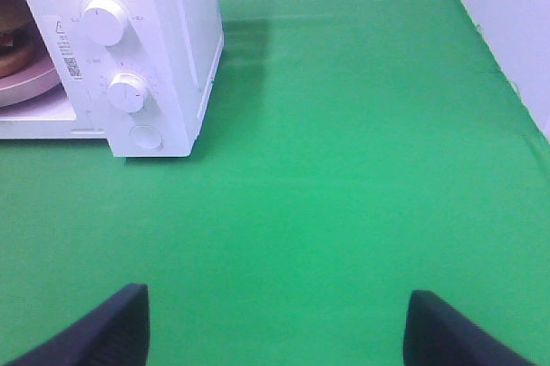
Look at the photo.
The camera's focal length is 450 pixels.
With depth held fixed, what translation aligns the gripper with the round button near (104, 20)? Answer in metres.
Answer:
left: 0.150 m, up: 0.077 m
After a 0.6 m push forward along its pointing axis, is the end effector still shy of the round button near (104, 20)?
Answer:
no
